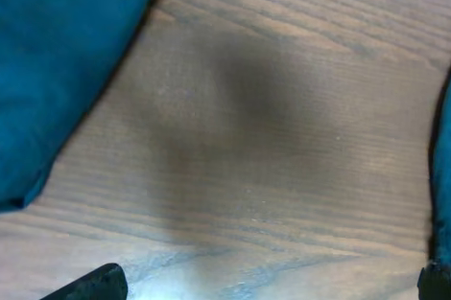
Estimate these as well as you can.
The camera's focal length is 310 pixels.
tool tip to the navy cloth seen at column 46, row 42 = 21.0 centimetres
